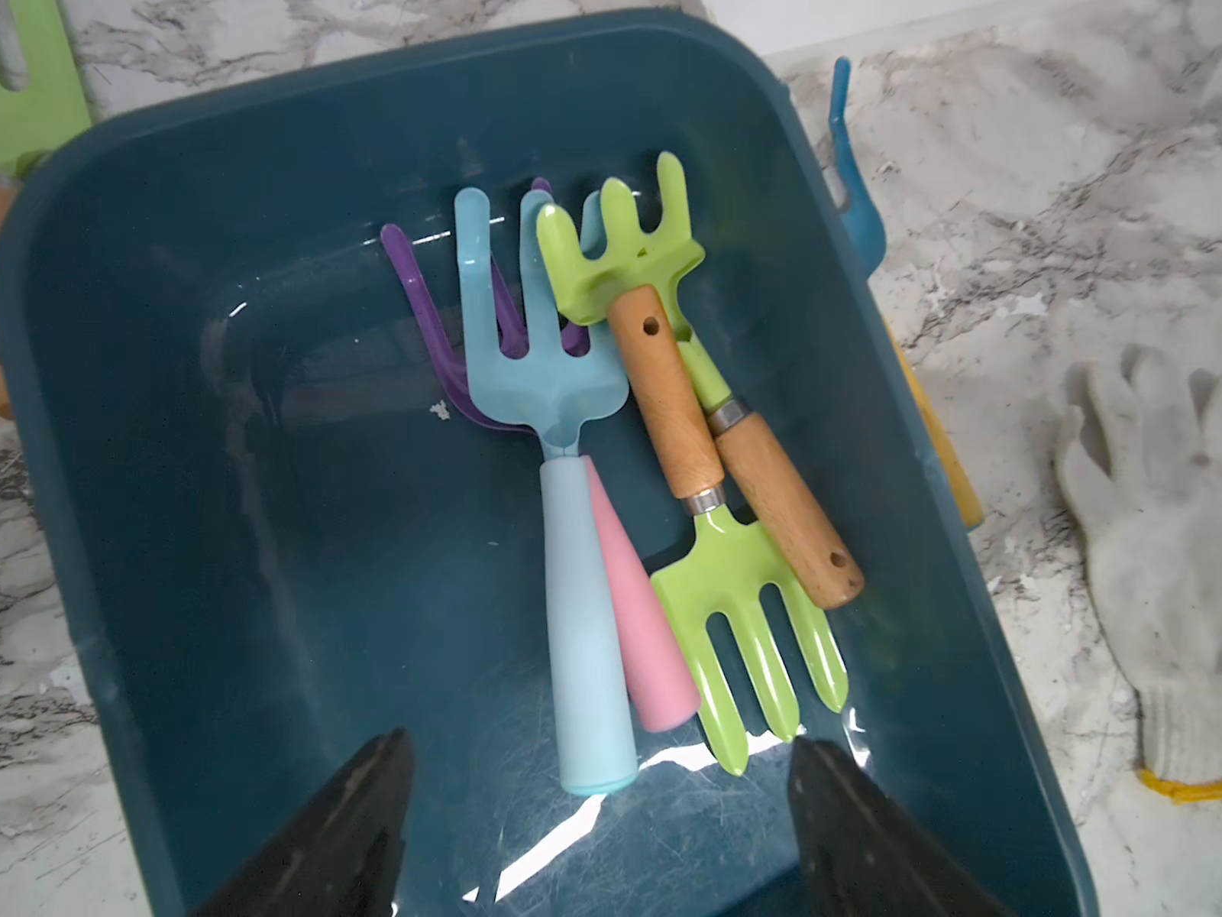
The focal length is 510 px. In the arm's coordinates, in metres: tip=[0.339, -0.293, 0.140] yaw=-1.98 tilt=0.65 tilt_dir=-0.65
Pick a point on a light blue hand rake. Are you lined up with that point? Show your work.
Light blue hand rake: at (572, 555)
Going straight down, the gripper lands at: (558, 673)
Error right in the picture ~ 0.005 m
Error up in the picture ~ 0.035 m
Picture right, in the arm's axes = (cos(yaw), sin(yaw)) = (cos(-1.98), sin(-1.98)) = (-0.398, -0.917)
Picture up, in the arm's axes = (-sin(yaw), cos(yaw)) = (0.917, -0.398)
Move = error right * picture right + error up * picture up = 0.005 * (-0.398, -0.917) + 0.035 * (0.917, -0.398) = (0.030, -0.019) m
New position = tip + move = (0.339, -0.293) + (0.030, -0.019) = (0.369, -0.312) m
Length of the move = sqrt(0.030**2 + (-0.019)**2) = 0.036 m
Lined up (within 0.02 m)? 0.036 >= 0.02, so no
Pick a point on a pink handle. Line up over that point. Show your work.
Pink handle: at (630, 629)
Going straight down, the gripper lands at: (558, 673)
Error right in the picture ~ 0.025 m
Error up in the picture ~ 0.012 m
Picture right, in the arm's axes = (cos(yaw), sin(yaw)) = (cos(-1.98), sin(-1.98)) = (-0.398, -0.917)
Picture up, in the arm's axes = (-sin(yaw), cos(yaw)) = (0.917, -0.398)
Move = error right * picture right + error up * picture up = 0.025 * (-0.398, -0.917) + 0.012 * (0.917, -0.398) = (0.001, -0.028) m
New position = tip + move = (0.339, -0.293) + (0.001, -0.028) = (0.340, -0.321) m
Length of the move = sqrt(0.001**2 + (-0.028)**2) = 0.028 m
Lined up before moving (within 0.02 m)? 0.028 >= 0.02, so no
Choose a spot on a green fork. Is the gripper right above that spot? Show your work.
Green fork: at (748, 610)
Going straight down, the gripper lands at: (558, 673)
Error right in the picture ~ 0.086 m
Error up in the picture ~ 0.013 m
Picture right, in the arm's axes = (cos(yaw), sin(yaw)) = (cos(-1.98), sin(-1.98)) = (-0.398, -0.917)
Picture up, in the arm's axes = (-sin(yaw), cos(yaw)) = (0.917, -0.398)
Move = error right * picture right + error up * picture up = 0.086 * (-0.398, -0.917) + 0.013 * (0.917, -0.398) = (-0.022, -0.084) m
New position = tip + move = (0.339, -0.293) + (-0.022, -0.084) = (0.317, -0.377) m
Length of the move = sqrt((-0.022)**2 + (-0.084)**2) = 0.087 m
Lined up (within 0.02 m)? 0.087 >= 0.02, so no
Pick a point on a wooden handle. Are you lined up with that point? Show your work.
Wooden handle: at (667, 395)
Going straight down, the gripper lands at: (558, 673)
Error right in the picture ~ 0.044 m
Error up in the picture ~ 0.093 m
Picture right, in the arm's axes = (cos(yaw), sin(yaw)) = (cos(-1.98), sin(-1.98)) = (-0.398, -0.917)
Picture up, in the arm's axes = (-sin(yaw), cos(yaw)) = (0.917, -0.398)
Move = error right * picture right + error up * picture up = 0.044 * (-0.398, -0.917) + 0.093 * (0.917, -0.398) = (0.068, -0.077) m
New position = tip + move = (0.339, -0.293) + (0.068, -0.077) = (0.407, -0.370) m
Length of the move = sqrt(0.068**2 + (-0.077)**2) = 0.103 m
Lined up (within 0.02 m)? 0.103 >= 0.02, so no
